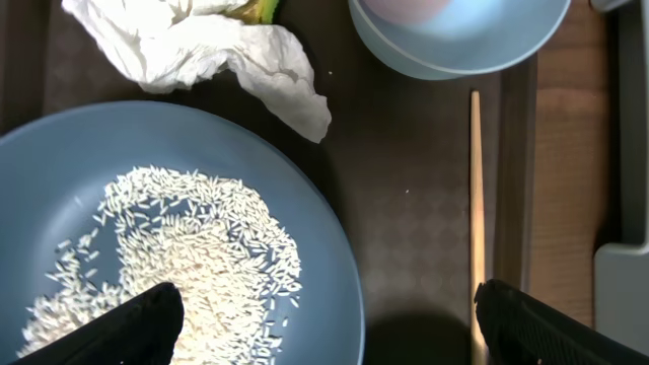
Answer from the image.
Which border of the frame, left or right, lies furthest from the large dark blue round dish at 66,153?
right
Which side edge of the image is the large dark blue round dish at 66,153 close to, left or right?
left
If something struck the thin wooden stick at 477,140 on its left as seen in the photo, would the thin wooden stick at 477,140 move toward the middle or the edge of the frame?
the edge
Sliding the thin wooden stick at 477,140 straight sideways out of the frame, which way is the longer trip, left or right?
left
